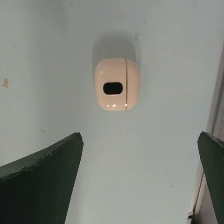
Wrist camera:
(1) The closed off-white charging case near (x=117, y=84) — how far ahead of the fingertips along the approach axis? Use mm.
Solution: 62 mm.
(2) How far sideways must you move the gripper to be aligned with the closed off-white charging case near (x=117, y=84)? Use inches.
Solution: Left by 0.9 in.
